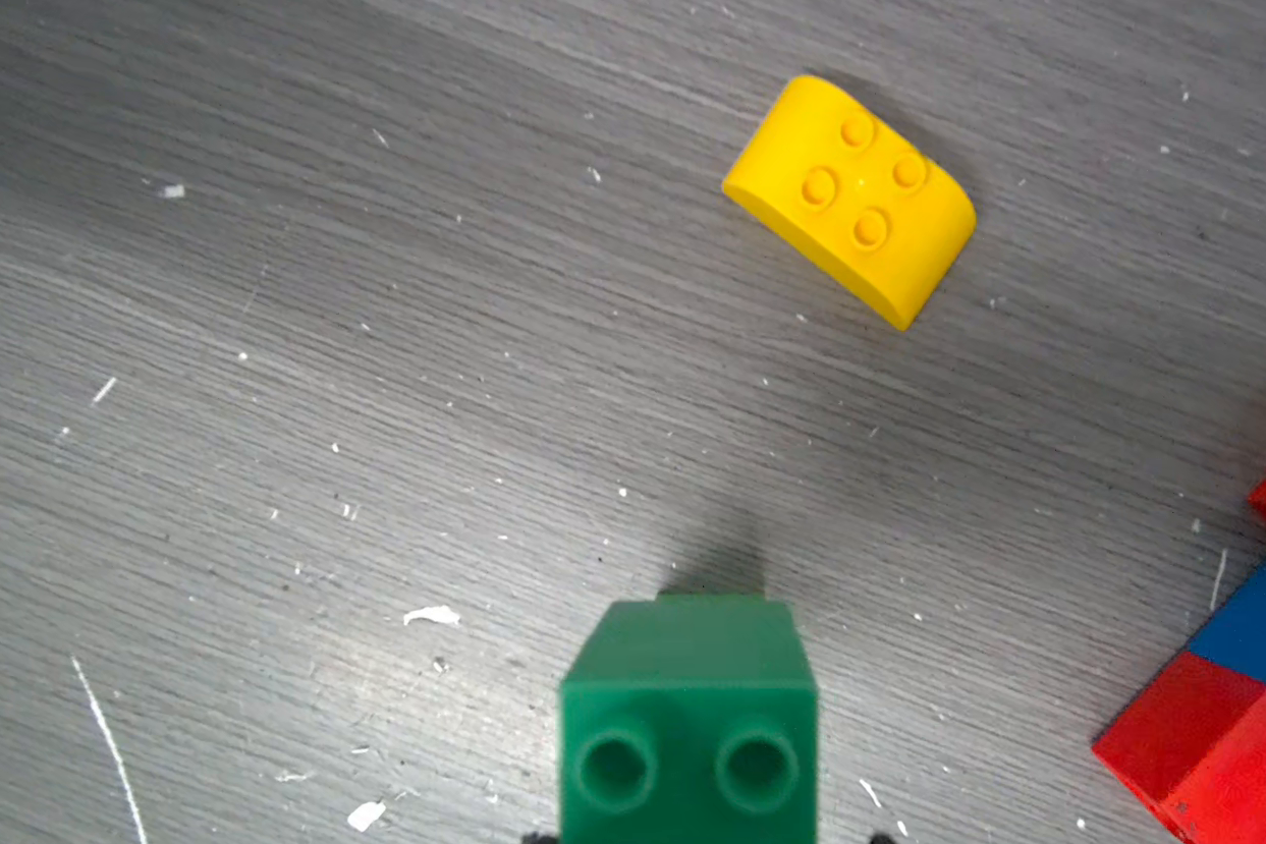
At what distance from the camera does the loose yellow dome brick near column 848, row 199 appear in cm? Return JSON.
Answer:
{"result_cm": 16.9}
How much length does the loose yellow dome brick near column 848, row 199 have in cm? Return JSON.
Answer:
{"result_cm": 5.8}
